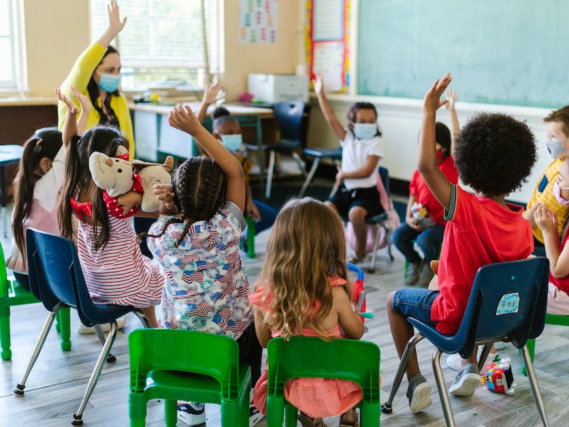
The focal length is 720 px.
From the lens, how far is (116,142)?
7.62ft

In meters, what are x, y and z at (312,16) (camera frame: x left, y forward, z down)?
(-0.27, 6.95, -1.91)

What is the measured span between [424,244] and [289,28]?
4152mm

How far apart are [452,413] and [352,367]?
2.27ft

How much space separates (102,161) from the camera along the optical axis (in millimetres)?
2084

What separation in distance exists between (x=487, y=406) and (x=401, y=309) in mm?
464

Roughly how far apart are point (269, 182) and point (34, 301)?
12.0 feet

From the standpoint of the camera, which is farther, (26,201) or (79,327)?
(79,327)

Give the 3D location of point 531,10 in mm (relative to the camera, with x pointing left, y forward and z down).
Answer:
(-1732, 5009, -1423)

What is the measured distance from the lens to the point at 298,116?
6.03 metres

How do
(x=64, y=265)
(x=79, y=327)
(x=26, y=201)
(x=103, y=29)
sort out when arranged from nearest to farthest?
(x=64, y=265)
(x=26, y=201)
(x=79, y=327)
(x=103, y=29)

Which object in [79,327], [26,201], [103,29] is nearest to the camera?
[26,201]

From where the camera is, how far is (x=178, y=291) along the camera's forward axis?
1.96 meters

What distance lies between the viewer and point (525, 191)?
528 cm

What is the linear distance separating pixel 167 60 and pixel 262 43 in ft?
3.08

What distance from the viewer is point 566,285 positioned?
2.48 metres

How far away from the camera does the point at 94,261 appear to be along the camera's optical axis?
2.31 meters

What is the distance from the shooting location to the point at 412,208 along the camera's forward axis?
11.7ft

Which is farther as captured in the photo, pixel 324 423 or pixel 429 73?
pixel 429 73

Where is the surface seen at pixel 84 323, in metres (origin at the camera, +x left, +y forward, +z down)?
(0.61, 2.21, 0.34)

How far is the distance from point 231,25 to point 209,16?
0.22 meters

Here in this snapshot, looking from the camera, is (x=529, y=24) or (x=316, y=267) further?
(x=529, y=24)

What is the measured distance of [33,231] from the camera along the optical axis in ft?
7.26
